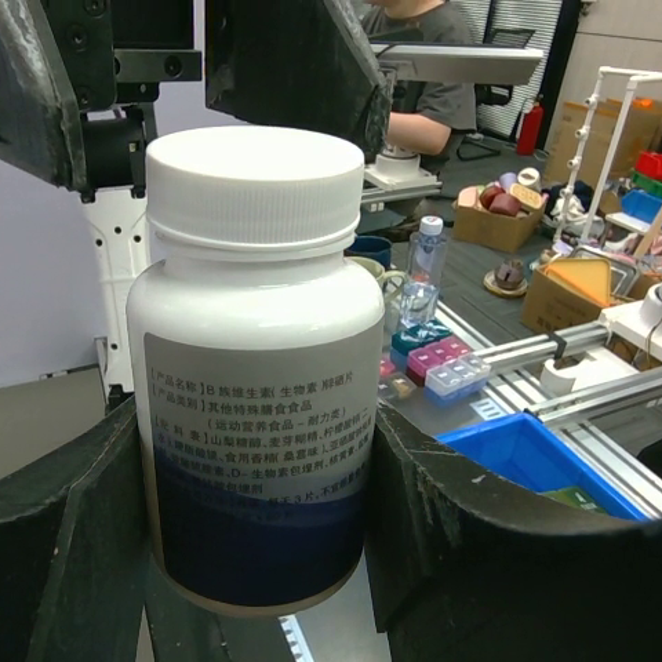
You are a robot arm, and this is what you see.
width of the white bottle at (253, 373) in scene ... 4cm.
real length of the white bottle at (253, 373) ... 10cm.
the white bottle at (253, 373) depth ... 9cm.
